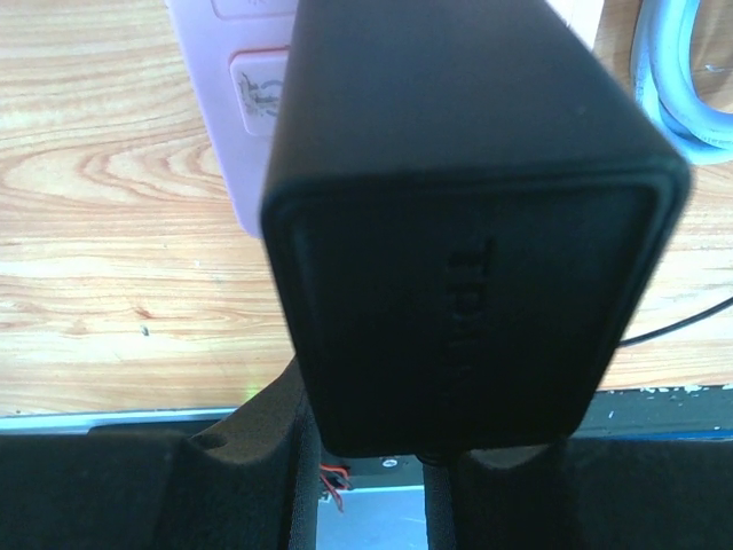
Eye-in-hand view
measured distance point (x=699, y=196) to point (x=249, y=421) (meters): 0.199
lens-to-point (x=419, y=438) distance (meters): 0.061
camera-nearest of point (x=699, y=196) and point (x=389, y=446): point (x=389, y=446)
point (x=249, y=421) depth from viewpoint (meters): 0.082
